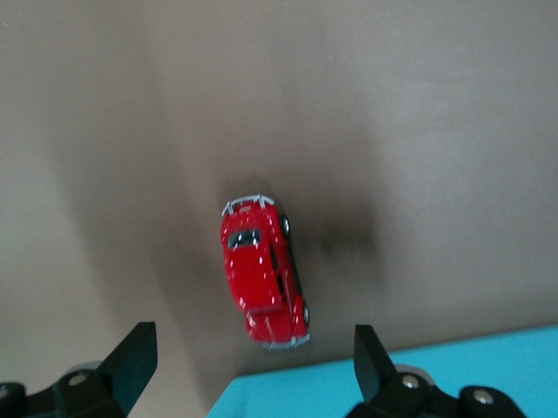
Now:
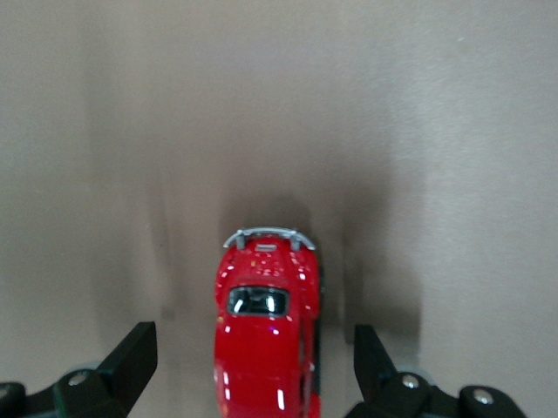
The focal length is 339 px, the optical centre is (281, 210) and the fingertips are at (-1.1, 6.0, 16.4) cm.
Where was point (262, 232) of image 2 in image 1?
[242, 201]
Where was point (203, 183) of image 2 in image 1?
[201, 178]
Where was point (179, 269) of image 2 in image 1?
[198, 237]
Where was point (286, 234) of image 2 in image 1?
[255, 199]
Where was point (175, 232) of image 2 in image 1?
[191, 214]
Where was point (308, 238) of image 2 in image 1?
[269, 197]
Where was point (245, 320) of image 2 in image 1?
[239, 250]
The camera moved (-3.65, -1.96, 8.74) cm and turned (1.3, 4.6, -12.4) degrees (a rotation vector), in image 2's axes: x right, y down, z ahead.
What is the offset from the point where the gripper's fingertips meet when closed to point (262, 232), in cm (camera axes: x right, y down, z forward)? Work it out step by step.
Same point in image 1: (242, 201)
Lens distortion: small
With the camera's turn undone = (242, 201) rotated by (-1.3, -4.6, 12.4) degrees = (216, 197)
Parallax in x = 216 - 262 = -46 px
Pixels from centre = 216 - 281 = -65 px
Depth = (focal length × move right - pixels from centre × move ahead) / parallax = (339 × (-3.65) - (-65) × 8.74) / (-46) = (-1237.35 - (-568.1)) / (-46) = -669.25 / (-46) = 14.5 cm
Right of the camera = (x - centre x) × depth / focal length = (262 - 281) × 14.5 / 339 = -0.8 cm
Down from the camera = (y - centre y) × depth / focal length = (232 - 210) × 14.5 / 339 = 0.9 cm
From the fingertips = (right, down, depth) - fingertips = (-0.8, 0.9, 14.5) - (-1.1, 6.0, 16.4) = (0.3, -5.1, -1.9) cm
Is that point where the fingertips would close? no
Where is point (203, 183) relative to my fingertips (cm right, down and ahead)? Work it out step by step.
Same point in image 1: (201, 178)
Lens distortion: small
With the camera's turn undone = (201, 178) rotated by (-1.3, -4.6, 12.4) degrees = (180, 165)
Parallax in x = 180 - 203 = -23 px
Pixels from centre = 180 - 281 = -101 px
Depth = (focal length × move right - pixels from centre × move ahead) / parallax = (339 × (-3.65) - (-101) × 8.74) / (-23) = (-1237.35 - (-882.74)) / (-23) = -354.61 / (-23) = 15.4 cm
Right of the camera = (x - centre x) × depth / focal length = (203 - 281) × 15.4 / 339 = -3.5 cm
Down from the camera = (y - centre y) × depth / focal length = (183 - 210) × 15.4 / 339 = -1.2 cm
From the fingertips = (right, down, depth) - fingertips = (-3.5, -1.2, 15.4) - (-1.1, 6.0, 16.4) = (-2.4, -7.2, -1.0) cm
Is that point where the fingertips would close? no
